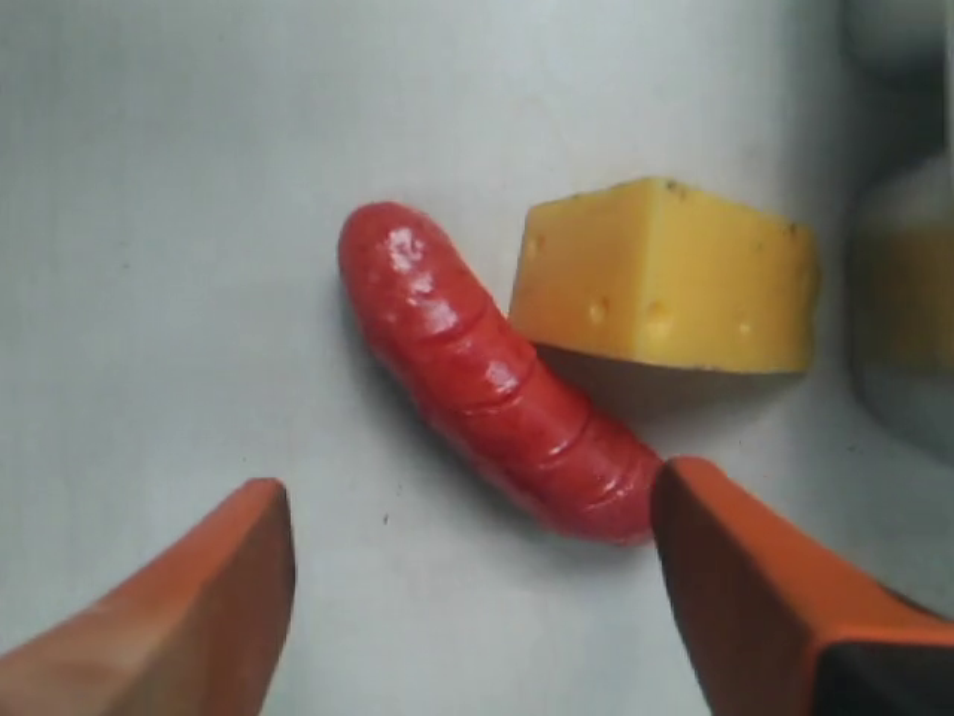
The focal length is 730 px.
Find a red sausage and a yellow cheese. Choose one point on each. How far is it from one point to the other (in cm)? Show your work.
Red sausage: pixel (485, 394), depth ≈ 14.9 cm
Yellow cheese: pixel (671, 275), depth ≈ 13.9 cm
Offset in the image plane ≈ 4.2 cm
Depth offset = 14.9 − 13.9 = 1.0 cm
Distance = √(offset in the image plane² + depth offset²) = √(4.2² + 1.0²) = 4.3 cm
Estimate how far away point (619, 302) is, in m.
0.14
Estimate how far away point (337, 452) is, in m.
0.17
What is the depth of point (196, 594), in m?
0.08
